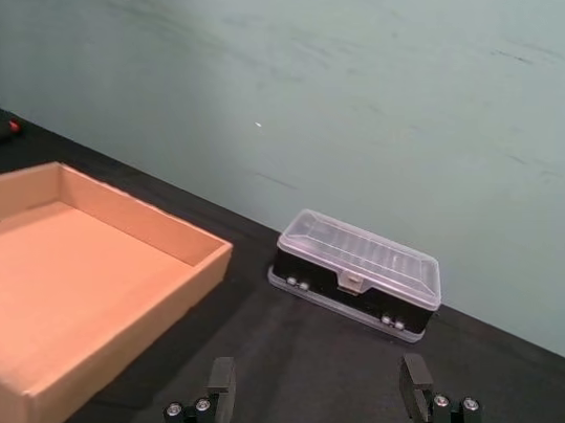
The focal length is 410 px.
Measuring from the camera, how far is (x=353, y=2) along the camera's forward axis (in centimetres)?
62.7

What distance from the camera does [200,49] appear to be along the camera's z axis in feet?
2.44

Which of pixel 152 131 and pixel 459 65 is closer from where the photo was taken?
pixel 459 65

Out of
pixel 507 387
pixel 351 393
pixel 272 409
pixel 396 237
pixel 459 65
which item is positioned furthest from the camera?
pixel 396 237

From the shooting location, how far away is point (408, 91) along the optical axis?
634 millimetres

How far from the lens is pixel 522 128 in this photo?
58.9 cm

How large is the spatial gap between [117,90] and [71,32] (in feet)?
0.49

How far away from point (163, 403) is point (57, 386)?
0.07 metres

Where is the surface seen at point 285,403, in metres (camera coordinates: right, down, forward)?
(0.002, 0.131, 0.276)

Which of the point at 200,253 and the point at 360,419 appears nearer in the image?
the point at 360,419

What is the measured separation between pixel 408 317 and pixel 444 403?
0.789 ft

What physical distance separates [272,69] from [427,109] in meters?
0.26

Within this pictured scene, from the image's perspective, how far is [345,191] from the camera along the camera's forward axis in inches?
28.45

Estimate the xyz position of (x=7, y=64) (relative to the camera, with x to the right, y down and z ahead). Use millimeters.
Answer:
(-615, -330, 932)

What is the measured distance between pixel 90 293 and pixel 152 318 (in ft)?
0.25

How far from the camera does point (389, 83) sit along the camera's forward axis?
641 mm

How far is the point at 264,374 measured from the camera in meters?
0.29

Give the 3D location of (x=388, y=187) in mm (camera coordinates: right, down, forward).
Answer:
(177, -39, 691)

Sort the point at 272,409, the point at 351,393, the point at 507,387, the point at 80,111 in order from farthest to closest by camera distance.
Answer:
the point at 80,111 → the point at 507,387 → the point at 351,393 → the point at 272,409

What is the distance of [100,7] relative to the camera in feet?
2.62

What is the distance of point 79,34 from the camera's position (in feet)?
2.74

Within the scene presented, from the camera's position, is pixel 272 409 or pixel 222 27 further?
pixel 222 27

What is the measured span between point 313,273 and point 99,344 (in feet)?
0.65
